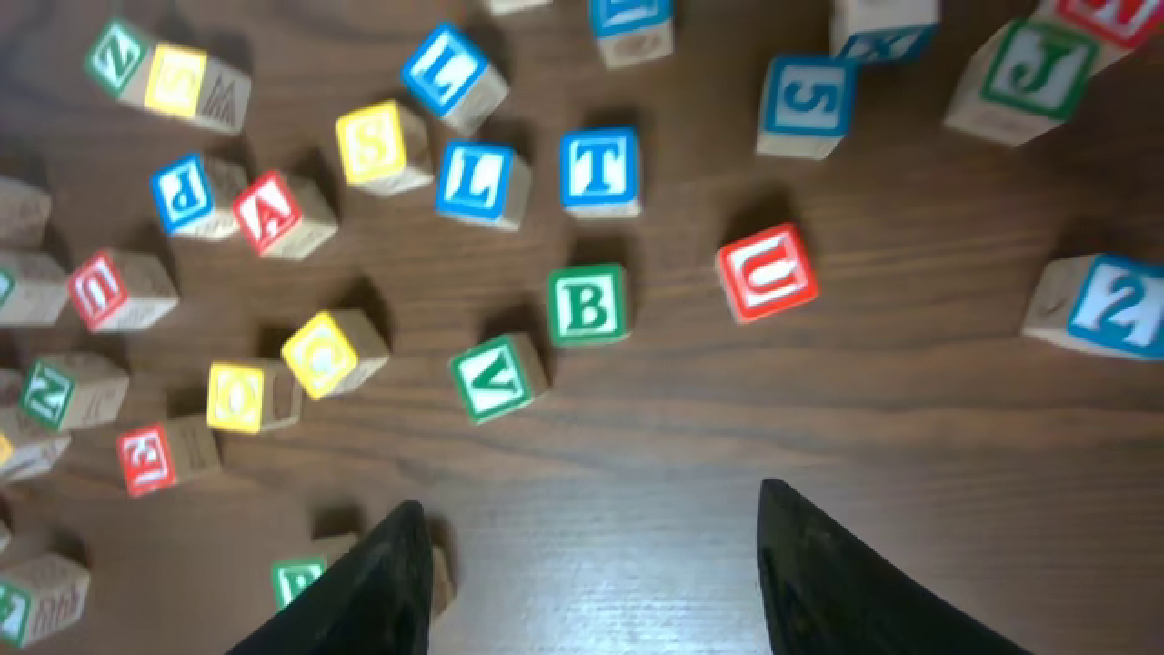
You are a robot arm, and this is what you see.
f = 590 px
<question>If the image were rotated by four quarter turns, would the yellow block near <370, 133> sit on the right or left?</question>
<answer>left</answer>
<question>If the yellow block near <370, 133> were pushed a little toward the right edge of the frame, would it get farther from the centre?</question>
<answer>no</answer>
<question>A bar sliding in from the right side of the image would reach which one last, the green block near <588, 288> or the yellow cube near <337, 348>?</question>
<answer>the yellow cube</answer>
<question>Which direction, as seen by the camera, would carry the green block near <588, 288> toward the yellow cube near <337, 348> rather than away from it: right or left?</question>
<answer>left</answer>
